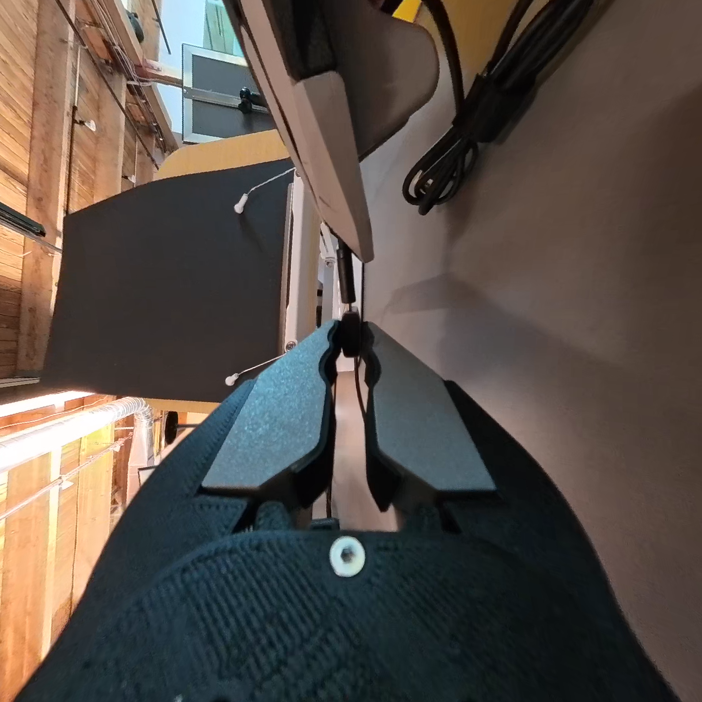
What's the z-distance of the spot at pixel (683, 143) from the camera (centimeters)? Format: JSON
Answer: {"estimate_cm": 9}
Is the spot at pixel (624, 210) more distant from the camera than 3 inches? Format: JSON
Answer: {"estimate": true}
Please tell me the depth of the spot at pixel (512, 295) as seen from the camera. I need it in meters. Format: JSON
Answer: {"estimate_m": 0.15}
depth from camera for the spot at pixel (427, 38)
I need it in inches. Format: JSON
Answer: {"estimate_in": 4}
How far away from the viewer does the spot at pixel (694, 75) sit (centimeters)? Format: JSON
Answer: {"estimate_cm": 9}
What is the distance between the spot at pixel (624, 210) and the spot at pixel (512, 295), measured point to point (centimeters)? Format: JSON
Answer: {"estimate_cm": 5}
